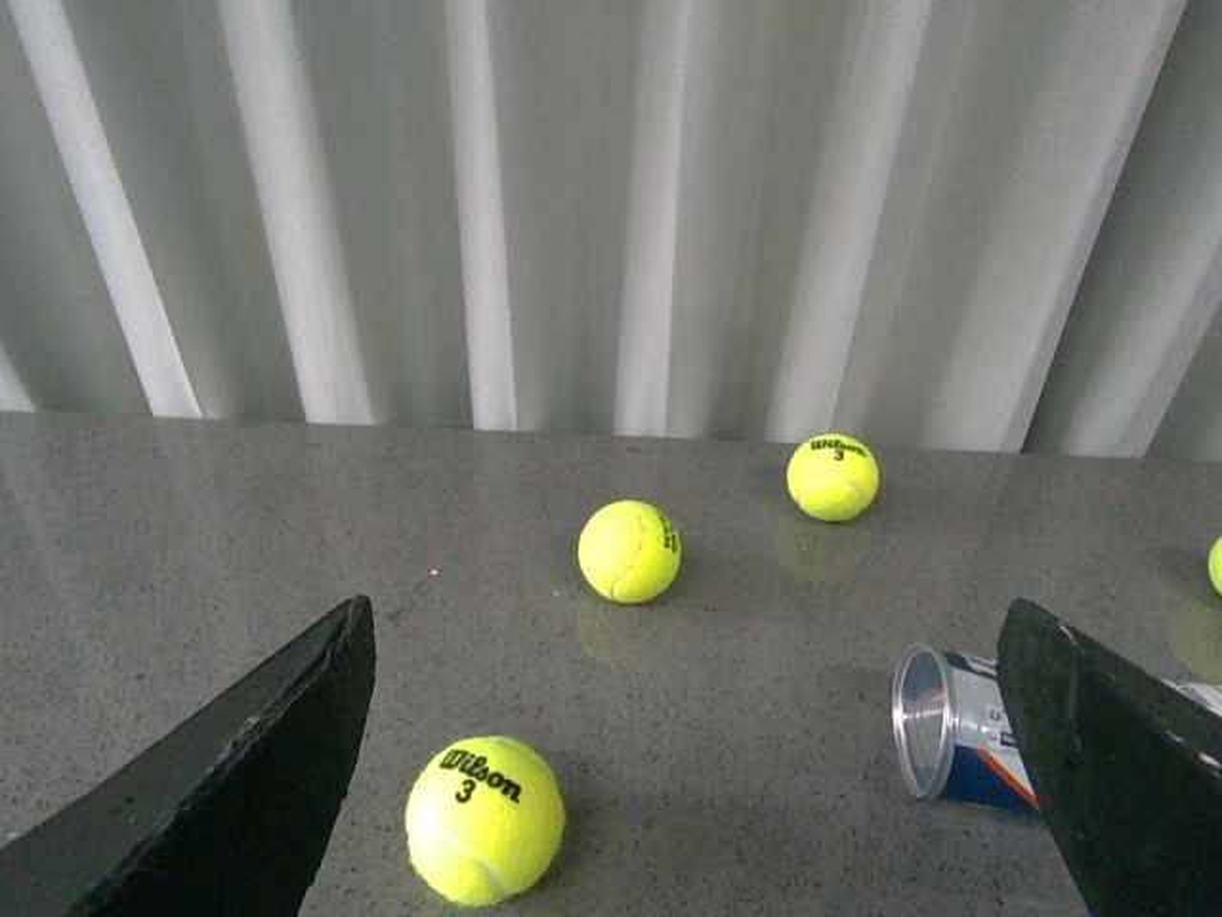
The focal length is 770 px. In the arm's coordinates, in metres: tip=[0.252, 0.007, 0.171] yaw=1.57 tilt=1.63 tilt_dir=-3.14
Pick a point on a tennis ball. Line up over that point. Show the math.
Tennis ball: at (485, 807)
Where the gripper would land: below the picture
Gap right in the picture: about -0.054 m
Gap up in the picture: about 0.135 m
Picture right, in the arm's axes = (cos(yaw), sin(yaw)) = (cos(1.57), sin(1.57)) = (0.001, 1.000)
Picture up, in the arm's axes = (-sin(yaw), cos(yaw)) = (-1.000, 0.001)
Move = gap right * picture right + gap up * picture up = -0.054 * (0.001, 1.000) + 0.135 * (-1.000, 0.001) = (-0.135, -0.054) m
Target = tip + move = (0.252, 0.007) + (-0.135, -0.054) = (0.117, -0.047) m
Distance to move = sqrt((-0.135)^2 + (-0.054)^2) = 0.145 m
Lined up to begin with (within 0.02 m)? 0.145 >= 0.02, so no
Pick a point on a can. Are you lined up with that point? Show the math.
Can: at (936, 759)
Where the gripper would land: below the picture
Gap right in the picture: about 0.155 m
Gap up in the picture: about 0.185 m
Picture right, in the arm's axes = (cos(yaw), sin(yaw)) = (cos(1.57), sin(1.57)) = (0.001, 1.000)
Picture up, in the arm's axes = (-sin(yaw), cos(yaw)) = (-1.000, 0.001)
Move = gap right * picture right + gap up * picture up = 0.155 * (0.001, 1.000) + 0.185 * (-1.000, 0.001) = (-0.185, 0.155) m
Target = tip + move = (0.252, 0.007) + (-0.185, 0.155) = (0.067, 0.162) m
Distance to move = sqrt((-0.185)^2 + 0.155^2) = 0.241 m
Lined up (within 0.02 m)? 0.241 >= 0.02, so no
